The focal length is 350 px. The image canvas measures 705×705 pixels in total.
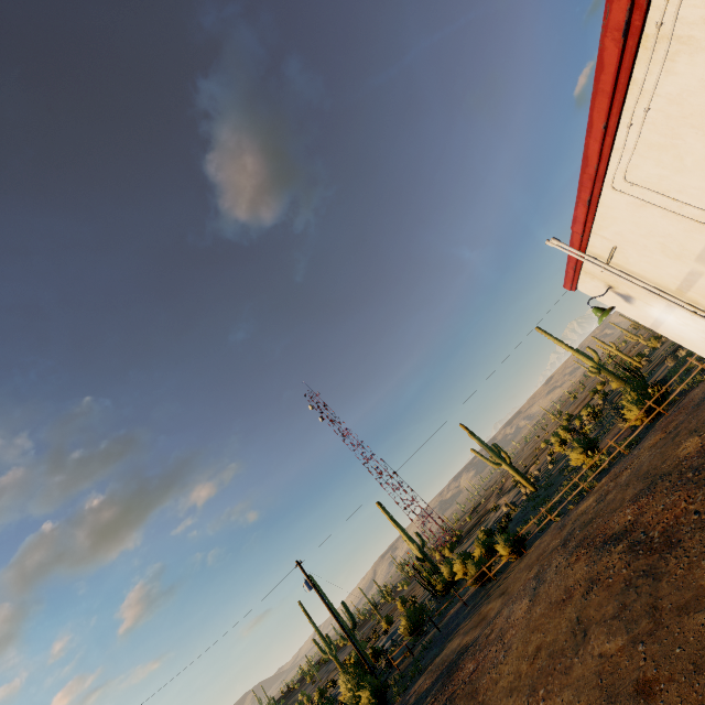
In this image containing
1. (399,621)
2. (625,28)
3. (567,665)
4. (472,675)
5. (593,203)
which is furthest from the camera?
(399,621)

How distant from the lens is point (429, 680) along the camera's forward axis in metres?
15.6

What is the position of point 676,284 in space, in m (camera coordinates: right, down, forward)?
(4.82, -1.01, 5.23)

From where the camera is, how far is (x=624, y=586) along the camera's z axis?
8.11 metres

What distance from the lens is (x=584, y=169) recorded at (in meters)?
4.17

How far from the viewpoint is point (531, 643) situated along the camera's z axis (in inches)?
388

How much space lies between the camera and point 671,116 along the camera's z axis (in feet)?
9.89

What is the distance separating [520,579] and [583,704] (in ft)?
36.1

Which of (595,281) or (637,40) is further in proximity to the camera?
(595,281)

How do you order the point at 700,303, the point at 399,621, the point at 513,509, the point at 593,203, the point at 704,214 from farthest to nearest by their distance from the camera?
the point at 399,621, the point at 513,509, the point at 700,303, the point at 593,203, the point at 704,214

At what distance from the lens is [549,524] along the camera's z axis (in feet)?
65.5

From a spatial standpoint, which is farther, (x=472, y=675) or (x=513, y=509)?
(x=513, y=509)

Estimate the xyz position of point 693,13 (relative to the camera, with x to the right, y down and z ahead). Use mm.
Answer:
(2231, -2217, 2307)

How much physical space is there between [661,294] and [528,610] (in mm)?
11437

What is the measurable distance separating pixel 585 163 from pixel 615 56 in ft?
4.73

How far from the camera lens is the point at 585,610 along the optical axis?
28.6 ft

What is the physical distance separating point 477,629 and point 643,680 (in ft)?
40.0

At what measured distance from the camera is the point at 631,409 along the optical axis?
18.5 meters

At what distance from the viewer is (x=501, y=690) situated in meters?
9.35

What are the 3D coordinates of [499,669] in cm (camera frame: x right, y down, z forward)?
(432, 931, 1036)

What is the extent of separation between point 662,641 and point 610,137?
7.88 metres

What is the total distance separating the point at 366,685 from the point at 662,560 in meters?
18.7

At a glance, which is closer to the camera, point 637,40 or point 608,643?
point 637,40
